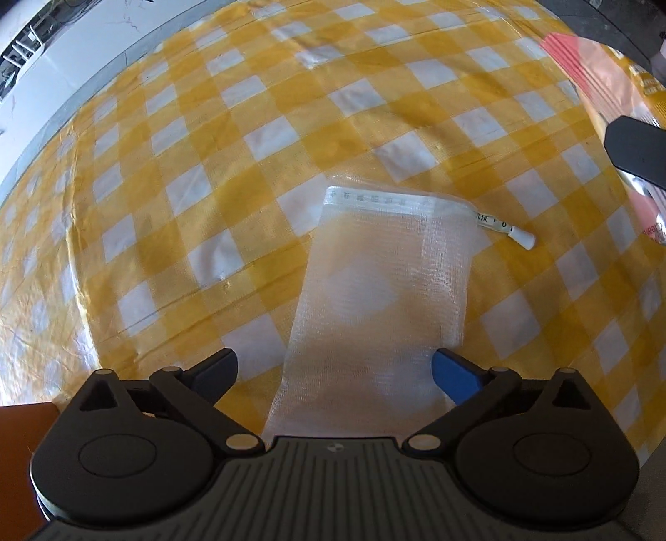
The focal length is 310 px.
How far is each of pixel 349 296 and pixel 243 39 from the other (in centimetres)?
24.1

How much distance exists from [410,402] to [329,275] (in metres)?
0.077

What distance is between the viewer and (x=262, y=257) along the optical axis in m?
0.165

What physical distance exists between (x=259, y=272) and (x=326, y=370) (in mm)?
62

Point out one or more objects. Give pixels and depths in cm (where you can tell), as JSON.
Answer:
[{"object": "white mesh bag", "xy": [383, 291]}, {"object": "yellow-and-white checked cloth", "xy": [291, 174], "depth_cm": 17.3}, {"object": "white cord tag", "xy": [505, 231]}]

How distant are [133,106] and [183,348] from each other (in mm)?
221

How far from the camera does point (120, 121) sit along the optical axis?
0.202 metres

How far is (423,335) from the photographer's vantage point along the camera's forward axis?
149 mm

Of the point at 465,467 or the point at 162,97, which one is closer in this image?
the point at 465,467

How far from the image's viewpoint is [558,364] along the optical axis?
0.140 m

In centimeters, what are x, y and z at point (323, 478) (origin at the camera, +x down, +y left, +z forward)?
(3.9, 0.2, 5.1)

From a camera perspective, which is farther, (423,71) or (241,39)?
(241,39)

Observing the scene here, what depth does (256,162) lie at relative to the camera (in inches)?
6.95

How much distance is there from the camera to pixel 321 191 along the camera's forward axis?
0.555 ft

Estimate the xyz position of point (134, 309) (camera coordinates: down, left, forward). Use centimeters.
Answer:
(2.0, 12.6, 16.6)

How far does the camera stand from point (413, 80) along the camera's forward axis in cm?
18.1

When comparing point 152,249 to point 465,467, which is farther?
point 152,249

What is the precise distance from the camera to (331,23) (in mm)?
200
